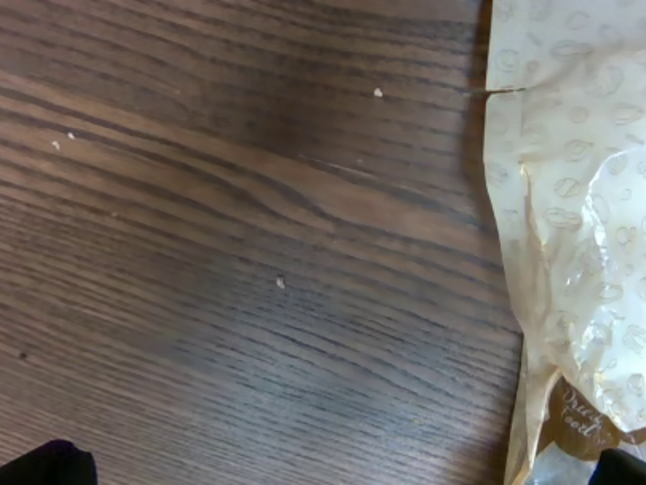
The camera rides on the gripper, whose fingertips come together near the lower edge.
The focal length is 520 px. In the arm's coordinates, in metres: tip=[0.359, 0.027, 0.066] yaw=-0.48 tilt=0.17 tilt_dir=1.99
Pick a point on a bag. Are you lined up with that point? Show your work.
Bag: at (622, 240)
Where the gripper would land: (365, 318)
Gap right in the picture ≈ 0.062 m
Gap up in the picture ≈ 0.035 m
Picture right, in the arm's axes = (cos(yaw), sin(yaw)) = (cos(-0.48), sin(-0.48)) = (0.887, -0.462)
Picture up, in the arm's axes = (-sin(yaw), cos(yaw)) = (0.462, 0.887)
Move = gap right × picture right + gap up × picture up = 0.062 × (0.887, -0.462) + 0.035 × (0.462, 0.887) = (0.071, 0.002) m
Target = tip + move = (0.359, 0.027) + (0.071, 0.002) = (0.430, 0.029) m
Length of the move = √(0.071² + 0.002²) = 0.071 m
Lined up (within 0.02 m)? 0.071 ≥ 0.02, so no
